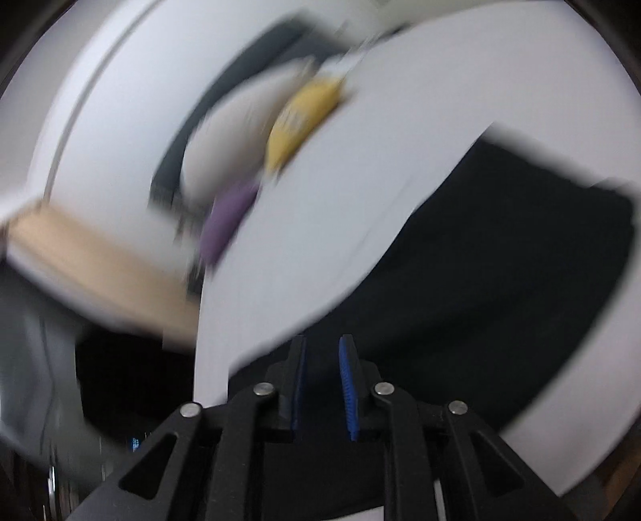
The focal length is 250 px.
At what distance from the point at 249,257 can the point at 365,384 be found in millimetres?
564

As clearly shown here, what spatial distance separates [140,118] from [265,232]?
6.597 feet

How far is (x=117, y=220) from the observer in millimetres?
1630

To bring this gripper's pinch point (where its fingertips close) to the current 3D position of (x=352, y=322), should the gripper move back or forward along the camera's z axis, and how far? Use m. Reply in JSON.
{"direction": "forward", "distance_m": 0.094}

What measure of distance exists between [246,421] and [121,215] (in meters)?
2.44

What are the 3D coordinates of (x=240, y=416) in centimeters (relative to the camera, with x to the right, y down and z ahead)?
(-2.4, 4.2, 6.3)

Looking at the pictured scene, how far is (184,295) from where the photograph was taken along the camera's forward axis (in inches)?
71.63

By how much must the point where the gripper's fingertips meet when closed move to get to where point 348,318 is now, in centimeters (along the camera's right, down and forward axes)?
(2.6, 0.3, 10.1)

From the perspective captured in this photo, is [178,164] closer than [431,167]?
No

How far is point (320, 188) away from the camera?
0.44 metres

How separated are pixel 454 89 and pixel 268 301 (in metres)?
0.48

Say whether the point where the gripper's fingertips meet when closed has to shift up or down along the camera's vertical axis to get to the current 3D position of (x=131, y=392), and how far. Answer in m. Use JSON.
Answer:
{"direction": "down", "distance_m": 0.501}

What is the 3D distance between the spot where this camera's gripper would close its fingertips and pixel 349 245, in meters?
0.19

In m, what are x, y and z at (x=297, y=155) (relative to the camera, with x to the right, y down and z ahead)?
(-0.068, -0.377, 0.690)

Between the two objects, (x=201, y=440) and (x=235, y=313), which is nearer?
(x=201, y=440)

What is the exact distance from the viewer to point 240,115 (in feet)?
3.32

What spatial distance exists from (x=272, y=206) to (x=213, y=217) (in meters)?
0.42

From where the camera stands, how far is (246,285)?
0.53 m

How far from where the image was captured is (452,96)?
25.6cm

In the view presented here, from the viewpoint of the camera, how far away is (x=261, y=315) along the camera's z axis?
41.3 cm

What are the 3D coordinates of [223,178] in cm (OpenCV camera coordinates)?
(-53.0, -54.8, 120.1)

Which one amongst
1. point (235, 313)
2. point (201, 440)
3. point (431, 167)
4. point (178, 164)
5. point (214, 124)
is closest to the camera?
point (201, 440)

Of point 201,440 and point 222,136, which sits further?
point 222,136

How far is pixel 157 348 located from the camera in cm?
101.6

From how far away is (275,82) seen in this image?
0.92m

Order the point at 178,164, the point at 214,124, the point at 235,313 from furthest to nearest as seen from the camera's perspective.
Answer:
1. the point at 178,164
2. the point at 214,124
3. the point at 235,313

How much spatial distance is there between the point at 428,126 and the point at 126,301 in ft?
5.97
